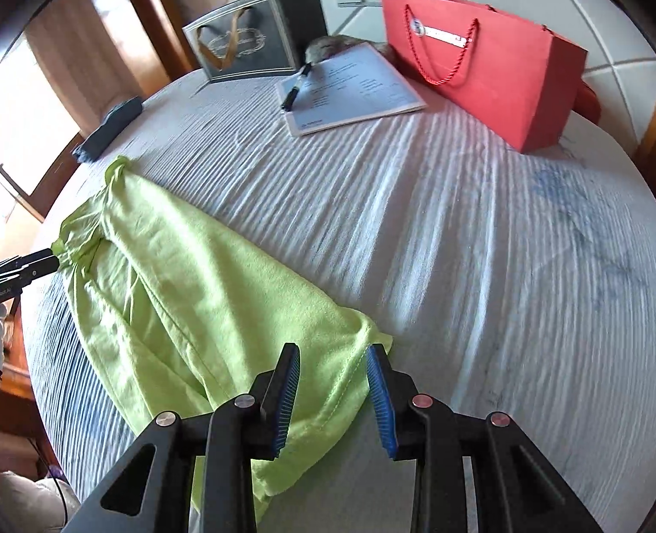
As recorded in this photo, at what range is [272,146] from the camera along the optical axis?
27.5 cm

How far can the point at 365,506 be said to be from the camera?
10.8 cm

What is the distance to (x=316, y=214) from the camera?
214 millimetres

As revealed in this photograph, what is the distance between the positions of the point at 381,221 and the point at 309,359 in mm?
114

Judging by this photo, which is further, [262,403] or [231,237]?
[231,237]

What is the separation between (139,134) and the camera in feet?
1.482

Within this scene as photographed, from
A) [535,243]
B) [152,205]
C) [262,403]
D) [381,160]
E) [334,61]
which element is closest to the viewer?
[262,403]

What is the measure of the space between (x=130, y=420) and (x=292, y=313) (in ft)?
0.559

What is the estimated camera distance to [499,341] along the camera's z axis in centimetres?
14.1

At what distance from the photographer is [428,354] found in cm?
14.8

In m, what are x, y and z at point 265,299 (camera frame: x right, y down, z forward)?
(-0.042, 0.022, 0.176)

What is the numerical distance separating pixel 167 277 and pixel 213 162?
16.2 centimetres

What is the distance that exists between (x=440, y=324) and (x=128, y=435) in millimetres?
274

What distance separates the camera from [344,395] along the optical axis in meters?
0.138

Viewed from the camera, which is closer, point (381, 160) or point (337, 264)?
point (337, 264)

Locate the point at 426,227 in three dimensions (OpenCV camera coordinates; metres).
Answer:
(0.074, -0.031, 0.191)

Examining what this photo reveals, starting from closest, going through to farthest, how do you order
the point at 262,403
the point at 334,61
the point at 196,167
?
the point at 262,403 → the point at 196,167 → the point at 334,61

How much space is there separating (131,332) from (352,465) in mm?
198

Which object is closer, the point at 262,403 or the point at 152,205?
the point at 262,403

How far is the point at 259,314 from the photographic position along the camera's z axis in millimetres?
171

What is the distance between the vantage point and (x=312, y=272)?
189 mm

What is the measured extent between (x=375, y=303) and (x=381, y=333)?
2.3 cm

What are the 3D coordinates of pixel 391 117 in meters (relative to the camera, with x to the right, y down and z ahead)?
(0.072, -0.173, 0.268)
